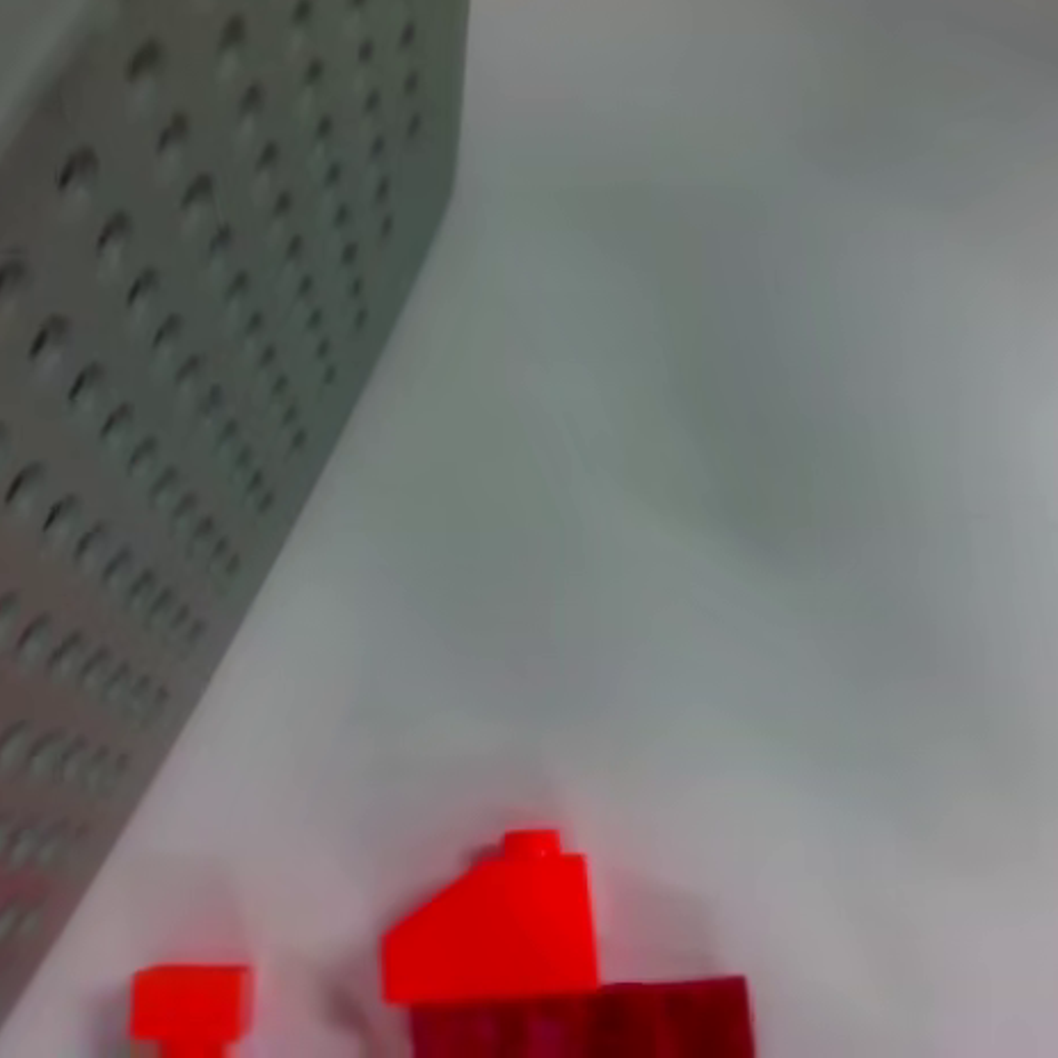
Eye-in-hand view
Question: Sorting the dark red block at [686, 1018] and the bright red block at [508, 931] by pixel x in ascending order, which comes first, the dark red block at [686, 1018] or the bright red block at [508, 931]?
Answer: the bright red block

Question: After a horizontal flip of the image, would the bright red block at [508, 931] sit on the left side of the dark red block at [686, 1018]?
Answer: no

